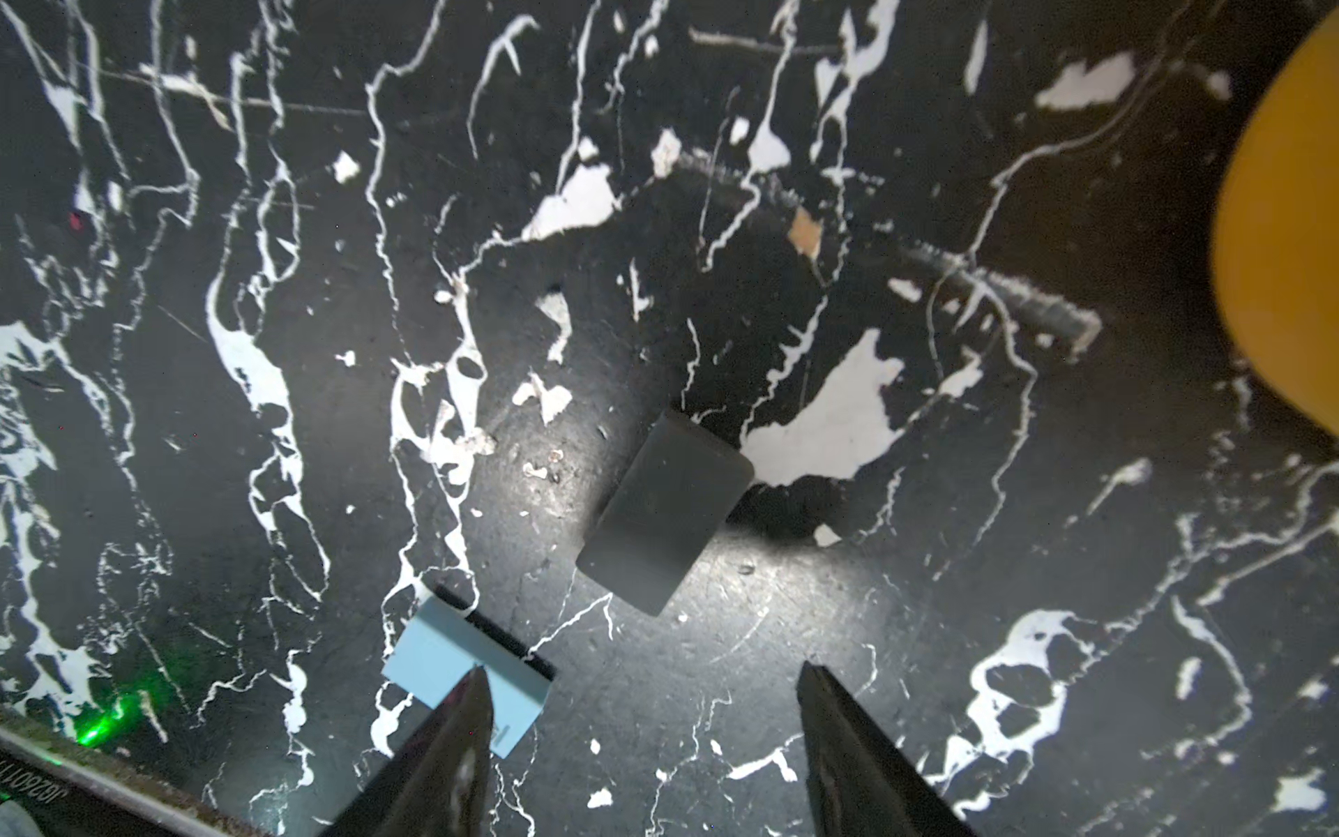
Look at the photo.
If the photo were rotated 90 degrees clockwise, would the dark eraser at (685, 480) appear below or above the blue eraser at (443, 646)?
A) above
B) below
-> B) below
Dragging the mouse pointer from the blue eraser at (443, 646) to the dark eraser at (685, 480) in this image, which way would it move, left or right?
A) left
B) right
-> B) right
